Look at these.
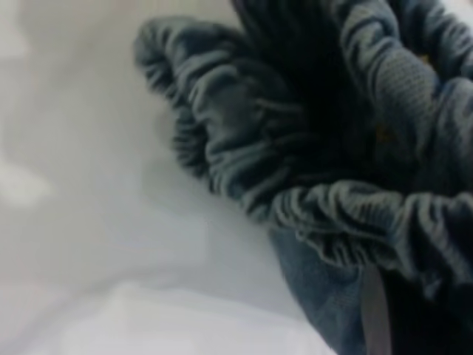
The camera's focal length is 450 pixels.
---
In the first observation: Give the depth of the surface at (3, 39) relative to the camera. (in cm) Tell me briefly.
Close to 17.0 cm.
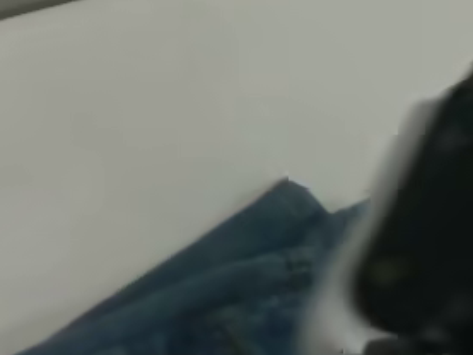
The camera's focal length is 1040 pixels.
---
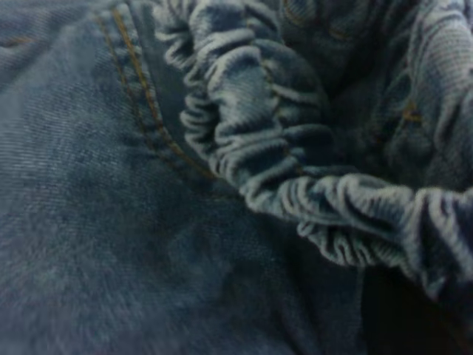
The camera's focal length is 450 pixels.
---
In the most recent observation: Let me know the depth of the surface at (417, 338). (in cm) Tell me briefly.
Approximately 8.4 cm.
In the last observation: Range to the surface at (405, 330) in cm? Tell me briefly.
Roughly 8.7 cm.
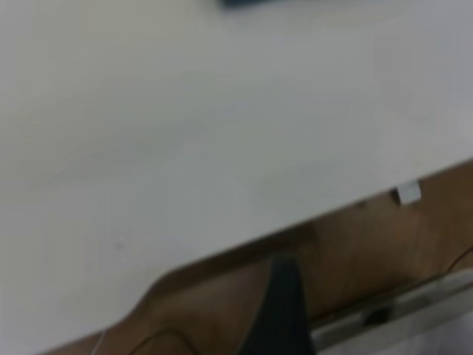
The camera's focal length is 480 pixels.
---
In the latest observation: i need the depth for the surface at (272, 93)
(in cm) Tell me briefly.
Somewhere near 45.0 cm.
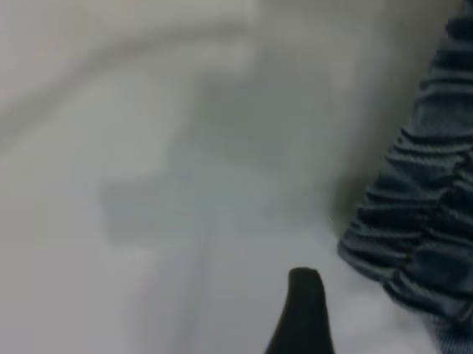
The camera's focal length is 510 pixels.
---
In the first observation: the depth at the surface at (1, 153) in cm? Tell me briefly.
Approximately 16.9 cm.
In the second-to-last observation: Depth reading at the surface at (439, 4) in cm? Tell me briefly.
Roughly 49.7 cm.
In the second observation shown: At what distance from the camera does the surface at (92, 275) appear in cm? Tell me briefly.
Roughly 44.8 cm from the viewpoint.
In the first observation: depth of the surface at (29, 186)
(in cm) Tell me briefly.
Roughly 17.3 cm.
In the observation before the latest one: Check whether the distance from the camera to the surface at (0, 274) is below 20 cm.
no
